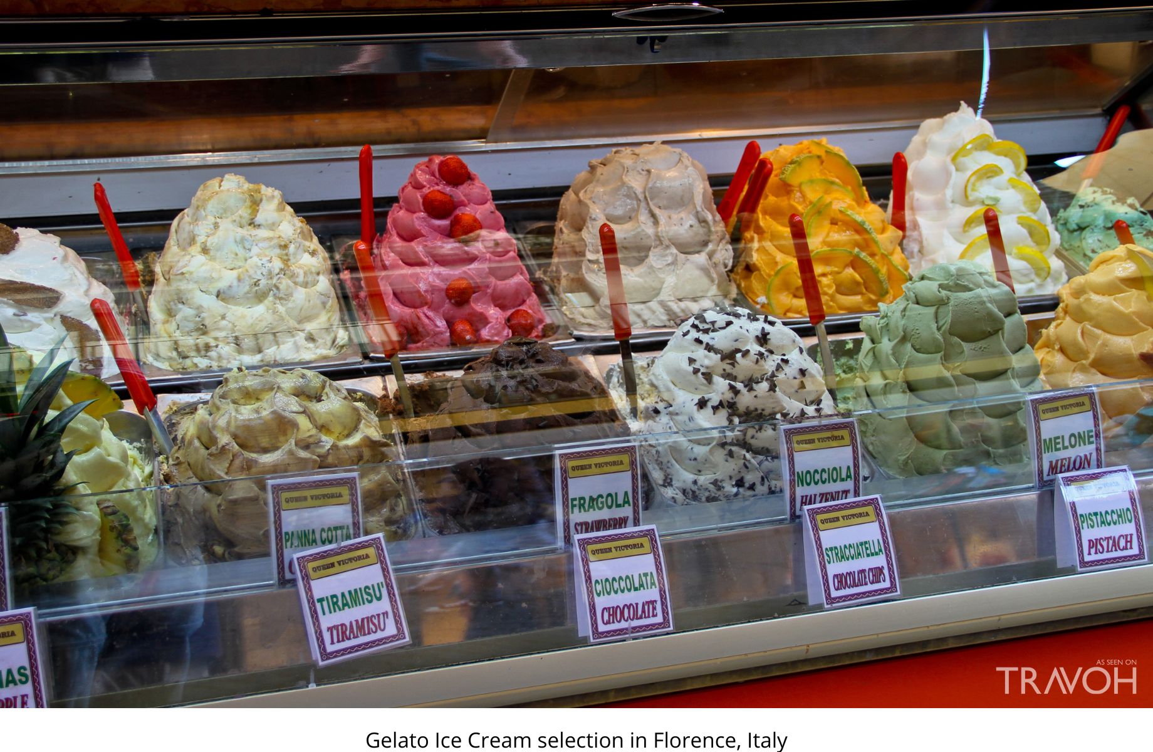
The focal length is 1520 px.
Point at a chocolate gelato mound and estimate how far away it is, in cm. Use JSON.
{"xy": [503, 426], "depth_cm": 152.7}
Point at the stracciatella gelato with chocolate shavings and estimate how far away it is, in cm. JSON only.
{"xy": [723, 405], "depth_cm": 156.2}
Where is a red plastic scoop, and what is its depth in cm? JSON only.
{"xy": [619, 313], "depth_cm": 176.5}
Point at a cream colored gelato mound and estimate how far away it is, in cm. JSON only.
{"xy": [264, 449], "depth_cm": 145.8}
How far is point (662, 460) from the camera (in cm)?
156.2
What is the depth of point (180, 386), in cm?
172.1
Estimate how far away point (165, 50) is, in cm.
170.4
